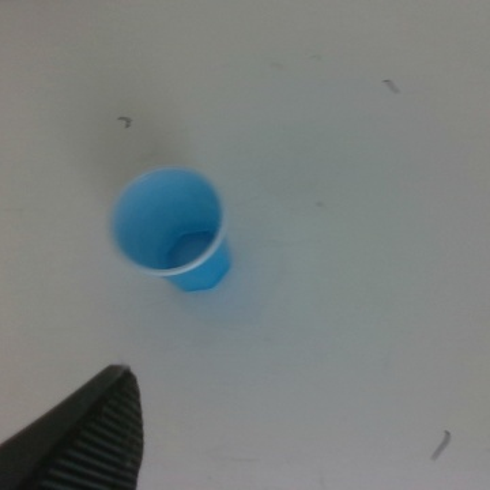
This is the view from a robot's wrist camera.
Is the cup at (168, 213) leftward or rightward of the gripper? Left, no doubt.
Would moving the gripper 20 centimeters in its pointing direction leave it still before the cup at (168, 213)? yes
